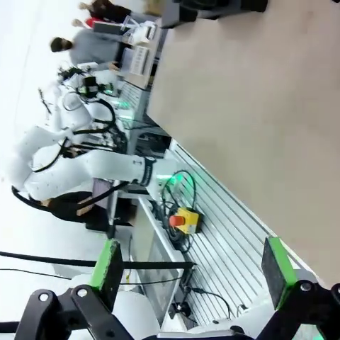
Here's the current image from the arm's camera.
- Say the depth of pixel 32,91.
- 409.0 cm
- Say the depth of the table at 295,106.
- 37.8 cm
- Say the depth of the red stop button at 181,220.
- 85.0 cm
- Say the depth of pixel 31,84.
- 404.7 cm
- Say the depth of pixel 281,40.
- 41.4 cm
- Say the depth of pixel 144,259.
- 117.2 cm
- Distance between the table at 295,106 and the red stop button at 181,220 please
- 57.2 cm
- Check whether the distance from the camera to pixel 196,202 exceeds 160 cm. Yes or no?
- no
